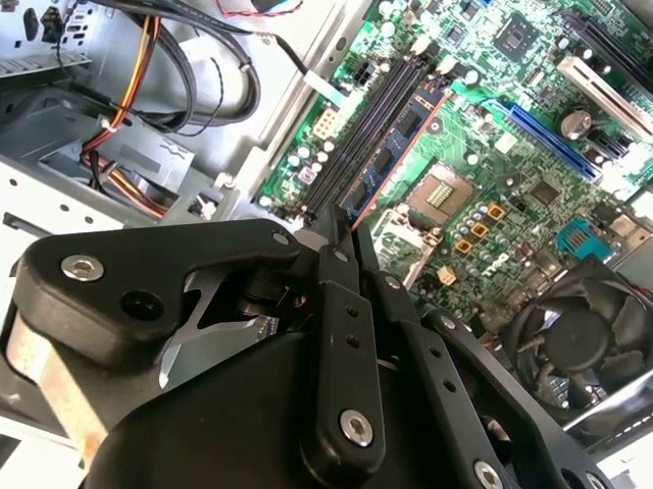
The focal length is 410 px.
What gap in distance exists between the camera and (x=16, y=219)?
0.168 meters

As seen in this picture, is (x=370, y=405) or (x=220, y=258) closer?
(x=370, y=405)

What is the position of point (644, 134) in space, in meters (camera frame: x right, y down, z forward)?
(0.219, -0.075, 0.274)

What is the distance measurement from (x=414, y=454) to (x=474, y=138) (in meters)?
0.266

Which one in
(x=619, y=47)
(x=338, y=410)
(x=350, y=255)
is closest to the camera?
(x=338, y=410)

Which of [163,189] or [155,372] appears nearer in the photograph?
[155,372]

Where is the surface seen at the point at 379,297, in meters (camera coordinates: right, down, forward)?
(0.015, 0.015, 0.114)

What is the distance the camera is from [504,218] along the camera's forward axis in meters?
0.324

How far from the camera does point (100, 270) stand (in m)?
0.070

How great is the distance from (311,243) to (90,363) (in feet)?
0.247

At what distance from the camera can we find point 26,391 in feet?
0.247

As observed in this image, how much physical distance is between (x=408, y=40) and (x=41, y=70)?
8.62 inches

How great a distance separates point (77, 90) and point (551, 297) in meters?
0.350

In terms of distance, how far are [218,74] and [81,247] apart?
0.235 meters

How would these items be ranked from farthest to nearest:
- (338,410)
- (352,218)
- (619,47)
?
(619,47), (352,218), (338,410)

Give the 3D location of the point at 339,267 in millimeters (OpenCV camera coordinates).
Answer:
(4, 7, 114)

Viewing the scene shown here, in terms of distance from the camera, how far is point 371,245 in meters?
0.144

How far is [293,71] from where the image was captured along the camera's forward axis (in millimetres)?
282

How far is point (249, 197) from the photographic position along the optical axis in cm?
32.6

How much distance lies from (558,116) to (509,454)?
0.269 metres

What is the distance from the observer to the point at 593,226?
0.315m

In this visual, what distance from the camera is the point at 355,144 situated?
0.289m

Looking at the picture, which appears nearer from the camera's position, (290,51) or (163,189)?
(290,51)
